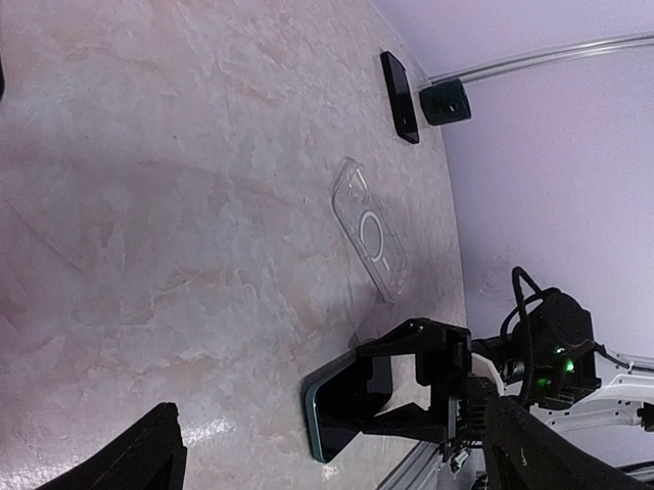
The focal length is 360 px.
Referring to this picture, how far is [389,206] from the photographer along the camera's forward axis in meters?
0.443

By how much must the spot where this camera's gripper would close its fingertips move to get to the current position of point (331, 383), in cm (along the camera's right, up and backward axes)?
(0.2, -5.9, -18.0)

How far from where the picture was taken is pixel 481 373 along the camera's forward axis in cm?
28.0

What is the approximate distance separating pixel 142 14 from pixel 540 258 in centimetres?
82.1

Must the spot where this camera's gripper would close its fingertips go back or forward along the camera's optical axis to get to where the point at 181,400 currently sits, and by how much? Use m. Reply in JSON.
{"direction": "forward", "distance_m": 0.078}

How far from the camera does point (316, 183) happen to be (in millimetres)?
313

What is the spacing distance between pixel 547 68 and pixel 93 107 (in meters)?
0.943

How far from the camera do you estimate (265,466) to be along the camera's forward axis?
0.696 feet

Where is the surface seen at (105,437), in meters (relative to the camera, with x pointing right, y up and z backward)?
(-0.105, -0.091, -0.132)

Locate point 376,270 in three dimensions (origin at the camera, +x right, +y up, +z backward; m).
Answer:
(0.052, -0.026, -0.385)

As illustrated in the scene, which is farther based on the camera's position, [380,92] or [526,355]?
[380,92]

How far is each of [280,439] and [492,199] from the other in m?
0.738

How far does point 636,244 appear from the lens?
1.923 ft

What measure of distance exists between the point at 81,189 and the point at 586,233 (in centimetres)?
85.8

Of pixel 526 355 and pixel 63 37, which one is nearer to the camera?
pixel 63 37

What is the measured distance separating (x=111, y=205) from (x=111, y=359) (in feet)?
0.247

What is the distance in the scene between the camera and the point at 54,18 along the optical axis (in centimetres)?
12.4

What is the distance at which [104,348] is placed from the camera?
143mm

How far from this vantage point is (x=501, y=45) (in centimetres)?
68.6

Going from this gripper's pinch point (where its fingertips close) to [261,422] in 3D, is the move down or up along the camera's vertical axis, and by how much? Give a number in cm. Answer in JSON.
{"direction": "down", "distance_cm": 6.7}

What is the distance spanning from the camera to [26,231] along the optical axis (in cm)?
11.7

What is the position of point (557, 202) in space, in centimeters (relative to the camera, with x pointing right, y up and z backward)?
(51.6, 9.7, -69.7)

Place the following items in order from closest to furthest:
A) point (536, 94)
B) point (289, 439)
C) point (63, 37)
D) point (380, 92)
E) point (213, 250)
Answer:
point (63, 37) → point (213, 250) → point (289, 439) → point (380, 92) → point (536, 94)

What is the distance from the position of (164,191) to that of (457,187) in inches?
30.54

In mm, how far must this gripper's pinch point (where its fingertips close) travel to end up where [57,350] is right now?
123

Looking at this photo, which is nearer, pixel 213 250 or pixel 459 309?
pixel 213 250

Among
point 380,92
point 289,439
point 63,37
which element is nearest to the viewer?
point 63,37
